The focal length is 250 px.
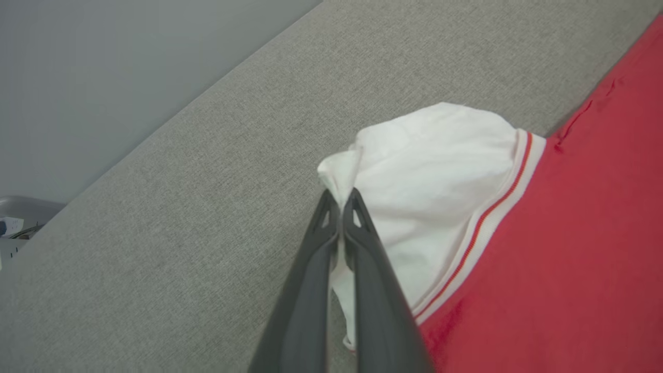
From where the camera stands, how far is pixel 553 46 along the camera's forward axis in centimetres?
18.8

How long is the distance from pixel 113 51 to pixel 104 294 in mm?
321

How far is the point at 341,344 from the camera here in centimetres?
14.5

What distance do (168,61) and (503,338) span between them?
1.641 feet

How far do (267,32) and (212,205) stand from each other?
37.9cm

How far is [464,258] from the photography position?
14.5cm

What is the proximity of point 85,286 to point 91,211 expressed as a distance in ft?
0.199

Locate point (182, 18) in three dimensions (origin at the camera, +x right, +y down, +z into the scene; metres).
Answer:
(-0.211, -0.225, 0.347)

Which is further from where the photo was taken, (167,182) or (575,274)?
(167,182)

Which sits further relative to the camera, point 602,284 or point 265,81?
point 265,81

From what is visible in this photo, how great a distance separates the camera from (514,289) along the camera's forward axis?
14.1 centimetres

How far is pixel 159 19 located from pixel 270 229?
0.354 meters

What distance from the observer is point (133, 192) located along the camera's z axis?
0.200 m

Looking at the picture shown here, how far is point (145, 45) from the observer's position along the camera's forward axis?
0.344 m

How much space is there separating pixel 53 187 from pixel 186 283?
454 millimetres

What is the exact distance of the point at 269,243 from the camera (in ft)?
0.546

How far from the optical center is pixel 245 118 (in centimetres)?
20.5

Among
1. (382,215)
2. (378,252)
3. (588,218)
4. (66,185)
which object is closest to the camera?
(378,252)

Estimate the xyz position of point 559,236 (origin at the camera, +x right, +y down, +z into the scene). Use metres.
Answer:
(0.137, 0.036, 0.147)

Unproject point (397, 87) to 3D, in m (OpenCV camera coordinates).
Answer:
(0.050, -0.069, 0.192)

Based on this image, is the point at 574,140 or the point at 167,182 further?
the point at 167,182

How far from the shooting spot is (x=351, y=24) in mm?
227

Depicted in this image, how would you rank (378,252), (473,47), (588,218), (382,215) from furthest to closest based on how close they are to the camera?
(473,47), (588,218), (382,215), (378,252)
